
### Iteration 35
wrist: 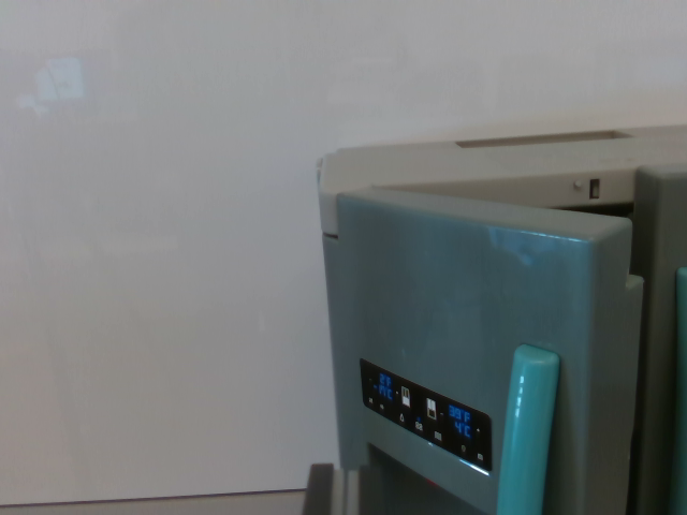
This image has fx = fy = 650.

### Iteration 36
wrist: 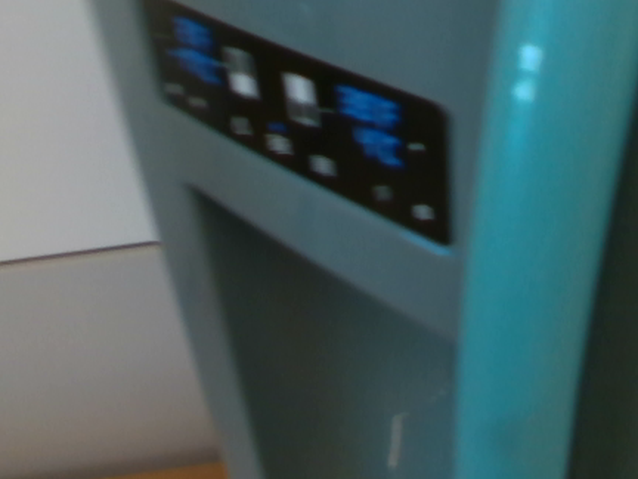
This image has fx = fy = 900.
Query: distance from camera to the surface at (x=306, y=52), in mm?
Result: Approximately 171 millimeters.
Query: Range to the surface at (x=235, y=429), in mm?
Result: Approximately 303 millimeters.
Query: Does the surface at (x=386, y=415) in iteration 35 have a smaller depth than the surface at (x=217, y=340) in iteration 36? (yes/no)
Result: No.
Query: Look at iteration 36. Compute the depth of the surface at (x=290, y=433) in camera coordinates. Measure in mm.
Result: Approximately 304 millimeters.
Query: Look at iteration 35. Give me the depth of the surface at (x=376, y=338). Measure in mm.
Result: Approximately 350 millimeters.
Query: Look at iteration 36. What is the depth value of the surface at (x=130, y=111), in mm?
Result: Approximately 241 millimeters.
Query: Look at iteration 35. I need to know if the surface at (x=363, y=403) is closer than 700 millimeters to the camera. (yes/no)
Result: Yes.
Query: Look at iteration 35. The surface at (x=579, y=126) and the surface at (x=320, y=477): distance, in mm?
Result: Approximately 438 millimeters.
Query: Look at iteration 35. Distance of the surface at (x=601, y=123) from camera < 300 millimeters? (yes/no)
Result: No.
